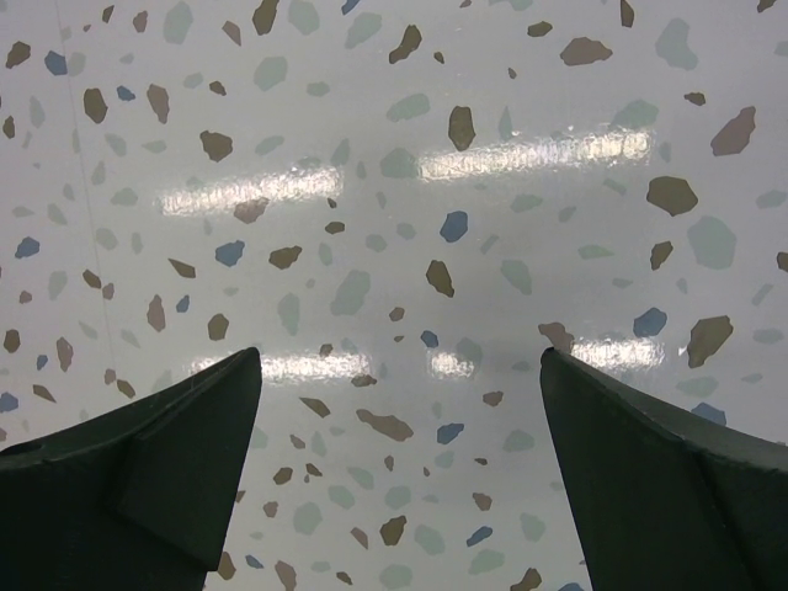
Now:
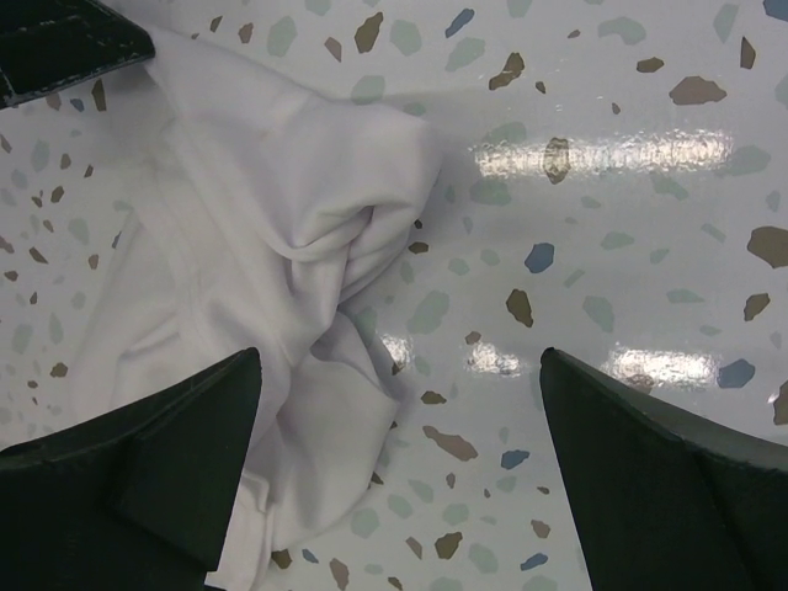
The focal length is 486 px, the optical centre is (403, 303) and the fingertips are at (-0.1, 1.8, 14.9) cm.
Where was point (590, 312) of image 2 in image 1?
[508, 276]
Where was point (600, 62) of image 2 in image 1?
[493, 29]
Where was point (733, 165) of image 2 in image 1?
[625, 121]
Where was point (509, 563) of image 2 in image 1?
[455, 540]
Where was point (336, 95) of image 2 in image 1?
[239, 79]
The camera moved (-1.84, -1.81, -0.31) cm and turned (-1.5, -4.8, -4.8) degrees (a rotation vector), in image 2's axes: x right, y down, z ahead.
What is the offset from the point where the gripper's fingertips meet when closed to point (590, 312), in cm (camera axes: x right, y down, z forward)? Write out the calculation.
Same point in image 1: (508, 276)
Lens distortion: small
Corrected for the turn = (508, 276) rotated by (1.5, 4.8, 4.8) degrees = (554, 273)
Parallax in y = 273 - 312 = -39 px
Pixels from centre = 273 - 303 = -30 px
Depth = (focal length * move down - pixels from centre * move ahead) / parallax = (486 * (-1.81) - (-30) * (-0.31)) / (-39) = (-879.66 - 9.3) / (-39) = -888.96 / (-39) = 22.8 cm
Right of the camera = (x - centre x) * depth / focal length = (590 - 403) * 22.8 / 486 = 8.8 cm
Down from the camera = (y - centre y) * depth / focal length = (312 - 303) * 22.8 / 486 = 0.4 cm
From the fingertips = (right, down, depth) - fingertips = (8.8, 0.4, 22.8) - (-0.1, 1.8, 14.9) = (8.9, -1.4, 7.9) cm
Between the fingers? no
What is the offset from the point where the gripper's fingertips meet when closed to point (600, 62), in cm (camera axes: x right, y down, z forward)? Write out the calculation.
Same point in image 1: (493, 29)
Lens distortion: small
Corrected for the turn = (493, 29) rotated by (1.5, 4.8, 4.8) degrees = (562, 16)
Parallax in y = 16 - 62 = -46 px
Pixels from centre = 16 - 303 = -287 px
Depth = (focal length * move down - pixels from centre * move ahead) / parallax = (486 * (-1.81) - (-287) * (-0.31)) / (-46) = (-879.66 - 88.97) / (-46) = -968.63 / (-46) = 21.1 cm
Right of the camera = (x - centre x) * depth / focal length = (600 - 403) * 21.1 / 486 = 8.6 cm
Down from the camera = (y - centre y) * depth / focal length = (62 - 303) * 21.1 / 486 = -10.5 cm
From the fingertips = (right, down, depth) - fingertips = (8.6, -10.5, 21.1) - (-0.1, 1.8, 14.9) = (8.7, -12.3, 6.2) cm
Between the fingers? no
